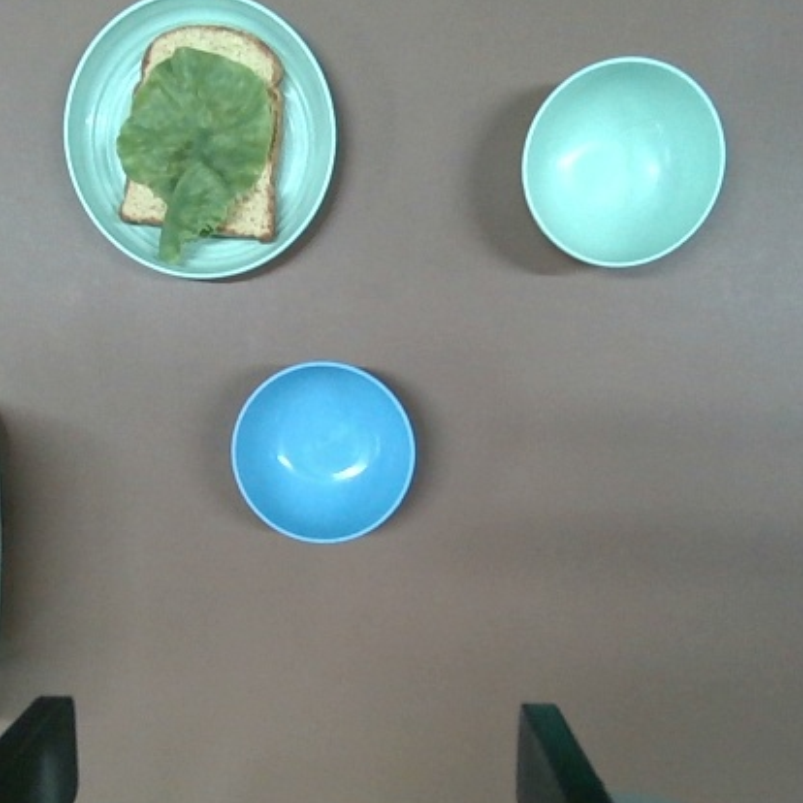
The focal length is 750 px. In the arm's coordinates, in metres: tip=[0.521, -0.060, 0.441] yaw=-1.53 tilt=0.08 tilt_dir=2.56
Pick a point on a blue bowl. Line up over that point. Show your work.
Blue bowl: pixel (324, 450)
Spot straight below the gripper: (359, 453)
Offset right in the picture ≈ -0.027 m
Offset up in the picture ≈ 0.002 m
Picture right, in the arm's axes = (cos(yaw), sin(yaw)) = (cos(-1.53), sin(-1.53)) = (0.041, -0.999)
Picture up, in the arm's axes = (-sin(yaw), cos(yaw)) = (0.999, 0.041)
Move = offset right × picture right + offset up × picture up = -0.027 × (0.041, -0.999) + 0.002 × (0.999, 0.041) = (0.001, 0.027) m
Target = tip + move = (0.521, -0.060) + (0.001, 0.027) = (0.522, -0.033) m
Length of the move = √(0.001² + 0.027²) = 0.027 m
Lined up to begin with (within 0.02 m)? 0.027 ≥ 0.02, so no
